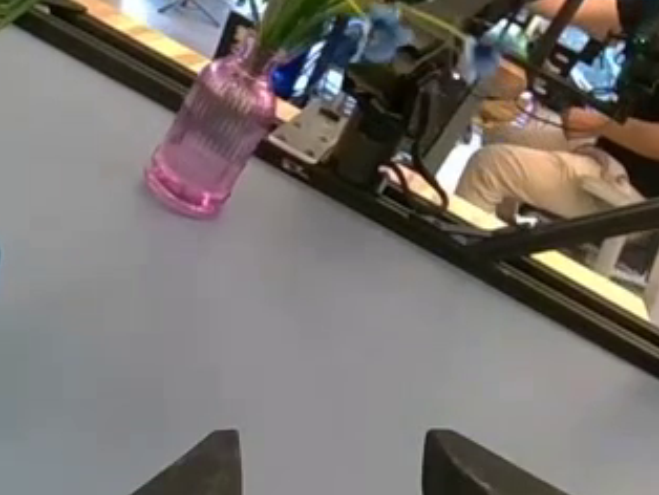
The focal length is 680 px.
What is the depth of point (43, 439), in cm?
30.6
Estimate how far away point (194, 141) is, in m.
0.46
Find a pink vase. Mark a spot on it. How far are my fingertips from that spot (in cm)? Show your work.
Where the fingertips would meet: pixel (334, 465), depth ≈ 11.0 cm
Pink vase: pixel (225, 118), depth ≈ 45.1 cm
Forward = object depth - fingertip depth = 45.1 - 11.0 = 34.1 cm
Right of the fingertips ≈ -4.0 cm
Down from the fingertips ≈ -17.1 cm
Total distance = sqrt(forward^2 + right^2 + down^2) = sqrt(34.1^2 + (-4.0)^2 + (-17.1)^2) = 38.4 cm
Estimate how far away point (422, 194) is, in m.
0.66
